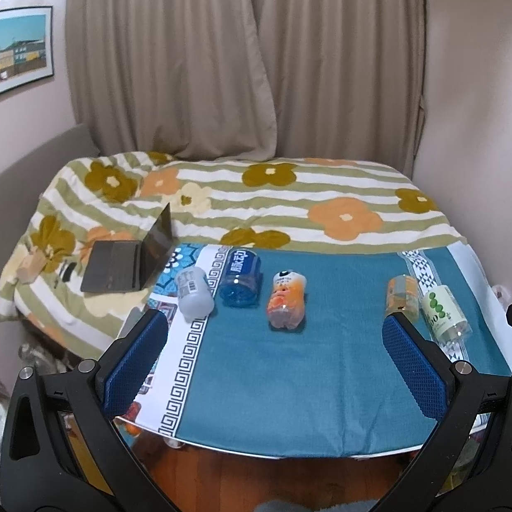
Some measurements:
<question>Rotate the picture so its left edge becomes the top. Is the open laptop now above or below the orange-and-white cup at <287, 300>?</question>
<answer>above</answer>
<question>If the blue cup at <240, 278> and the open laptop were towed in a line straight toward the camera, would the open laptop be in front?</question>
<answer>no</answer>
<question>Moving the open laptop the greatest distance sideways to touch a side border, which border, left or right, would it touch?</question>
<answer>right</answer>
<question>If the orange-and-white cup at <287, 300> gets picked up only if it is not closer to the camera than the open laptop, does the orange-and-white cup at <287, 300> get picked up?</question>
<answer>no</answer>
